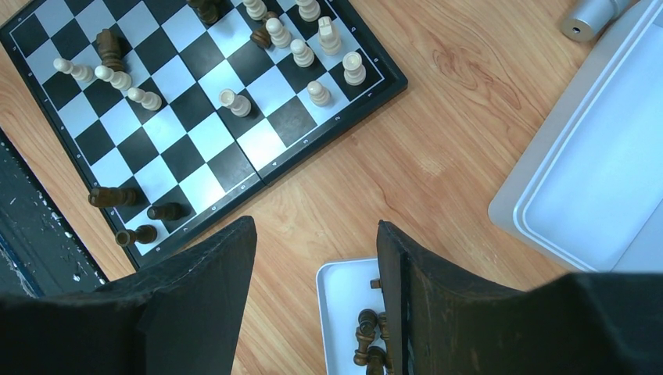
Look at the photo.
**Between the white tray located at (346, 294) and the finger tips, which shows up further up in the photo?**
The finger tips

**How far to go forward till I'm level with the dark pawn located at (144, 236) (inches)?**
2.6 inches

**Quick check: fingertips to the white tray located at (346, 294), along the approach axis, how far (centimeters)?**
2.8 centimeters

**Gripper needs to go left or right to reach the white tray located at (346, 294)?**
Right

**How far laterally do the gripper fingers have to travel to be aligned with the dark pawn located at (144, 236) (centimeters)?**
Left by 14.9 centimeters

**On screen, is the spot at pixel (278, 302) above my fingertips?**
No

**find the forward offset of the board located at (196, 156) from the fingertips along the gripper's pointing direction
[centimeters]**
12.1 centimeters

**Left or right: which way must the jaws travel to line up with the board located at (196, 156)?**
Left

